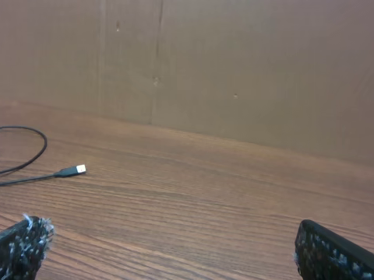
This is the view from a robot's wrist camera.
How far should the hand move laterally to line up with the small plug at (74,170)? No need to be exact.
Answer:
About 17 cm to the left, I think.
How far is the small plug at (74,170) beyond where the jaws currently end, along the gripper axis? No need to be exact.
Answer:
29 cm in the pointing direction.
